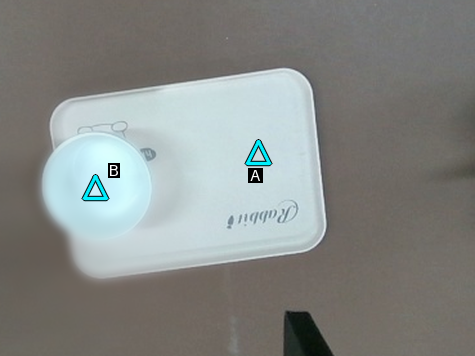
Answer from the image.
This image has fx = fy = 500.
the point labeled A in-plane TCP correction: right: 11.2 cm, then up: 0.2 cm
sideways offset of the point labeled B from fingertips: left: 7.7 cm
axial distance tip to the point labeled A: 42.2 cm
